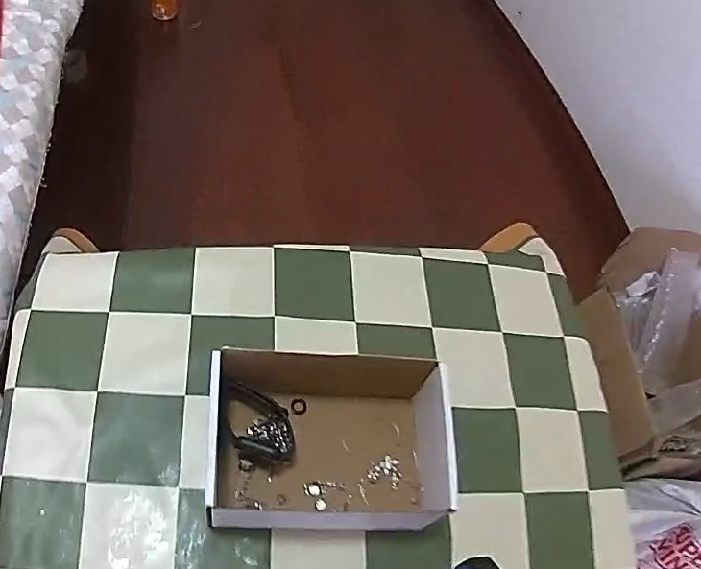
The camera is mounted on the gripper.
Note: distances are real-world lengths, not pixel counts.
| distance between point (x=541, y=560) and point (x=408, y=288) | 28.6 centimeters |
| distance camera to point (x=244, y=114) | 133.8 centimeters |
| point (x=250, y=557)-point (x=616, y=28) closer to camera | Point (x=250, y=557) |
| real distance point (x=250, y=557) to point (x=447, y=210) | 100.3 centimeters |
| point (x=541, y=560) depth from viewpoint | 46.2 centimeters |
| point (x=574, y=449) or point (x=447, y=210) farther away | Point (x=447, y=210) |
